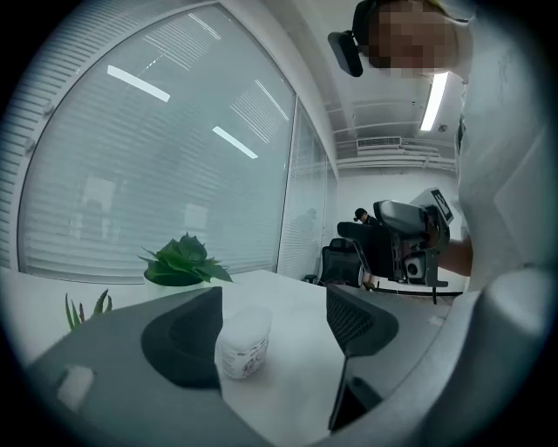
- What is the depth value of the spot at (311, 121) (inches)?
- ~49.9 inches
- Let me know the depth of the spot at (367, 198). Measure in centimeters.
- ~251.6 centimeters
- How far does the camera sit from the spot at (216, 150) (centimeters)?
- ~44.3 centimeters
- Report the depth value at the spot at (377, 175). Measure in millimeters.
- ~2489 millimeters
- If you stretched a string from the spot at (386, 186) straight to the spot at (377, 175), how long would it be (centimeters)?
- ~33.5 centimeters
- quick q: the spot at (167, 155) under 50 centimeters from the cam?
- yes
